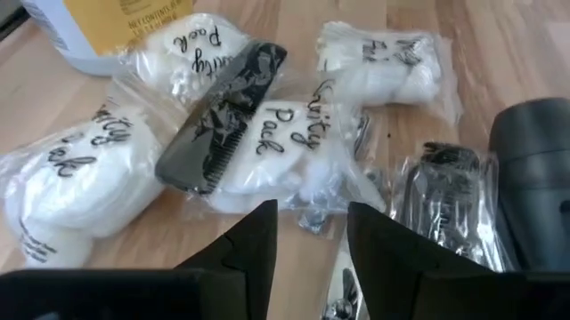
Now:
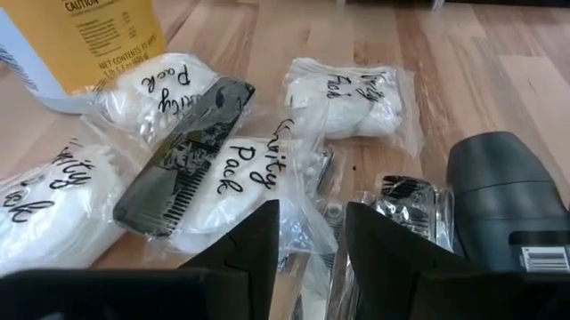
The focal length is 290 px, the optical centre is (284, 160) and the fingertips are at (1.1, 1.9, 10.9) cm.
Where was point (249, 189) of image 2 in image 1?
[291, 150]
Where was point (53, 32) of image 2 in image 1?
out of view
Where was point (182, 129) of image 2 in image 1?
[217, 90]
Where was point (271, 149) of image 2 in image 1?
[312, 110]
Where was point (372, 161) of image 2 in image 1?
[408, 129]
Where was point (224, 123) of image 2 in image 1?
[259, 85]
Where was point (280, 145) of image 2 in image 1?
[322, 106]
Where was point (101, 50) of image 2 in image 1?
[131, 7]
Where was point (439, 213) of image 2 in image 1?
[482, 181]
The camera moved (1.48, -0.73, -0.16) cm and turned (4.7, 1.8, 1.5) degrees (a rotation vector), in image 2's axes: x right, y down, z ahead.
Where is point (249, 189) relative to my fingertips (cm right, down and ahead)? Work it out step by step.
Match in image 1: (291, 150)
Lens distortion: small
With the camera's turn undone = (291, 150) rotated by (-4.7, -1.8, -1.5) degrees = (282, 174)
Disparity in x = 282 − 249 = 33 px
Pixels from centre = 282 − 284 = -2 px
Depth = (focal length × move right − pixels from centre × move ahead) / disparity = (290 × 1.48 − (-2) × (-0.16)) / 33 = (429.2 − 0.32) / 33 = 428.88 / 33 = 13.0 cm
Right of the camera = (x − centre x) × depth / focal length = (249 − 284) × 13.0 / 290 = -1.6 cm
Down from the camera = (y − centre y) × depth / focal length = (189 − 160) × 13.0 / 290 = 1.3 cm
From the fingertips = (right, down, depth) − fingertips = (-1.6, 1.3, 13.0) − (1.1, 1.9, 10.9) = (-2.7, -0.6, 2.1) cm
Between the fingers? no
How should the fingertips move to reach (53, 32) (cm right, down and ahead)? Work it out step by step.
Match in image 1: out of view, so can't triangulate
Depth ≈ 17.0 cm
Right of the camera ≈ -13.7 cm
Down from the camera ≈ -7.6 cm
From the fingertips = (right, down, depth) − fingertips = (-13.7, -7.6, 17.0) − (1.1, 1.9, 10.9) = (-14.8, -9.5, 6.1) cm
Between the fingers? no
